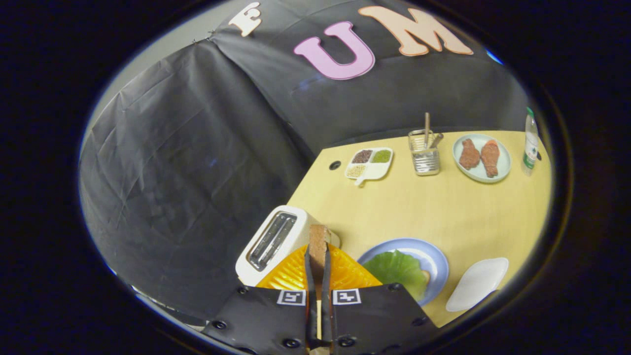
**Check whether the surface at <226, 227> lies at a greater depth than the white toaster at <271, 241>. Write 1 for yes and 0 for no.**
1

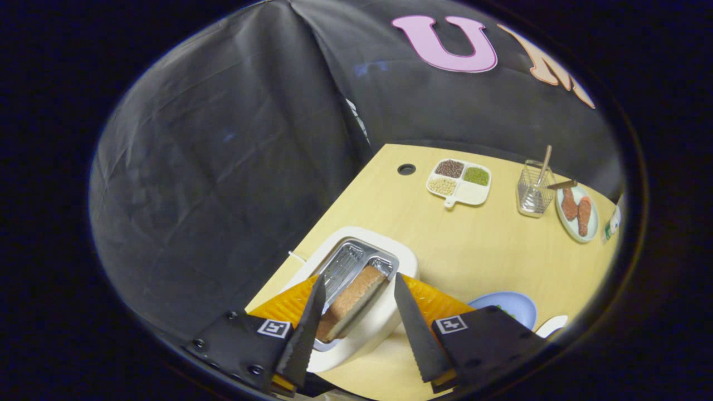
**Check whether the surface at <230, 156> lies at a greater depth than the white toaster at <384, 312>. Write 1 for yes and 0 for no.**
1

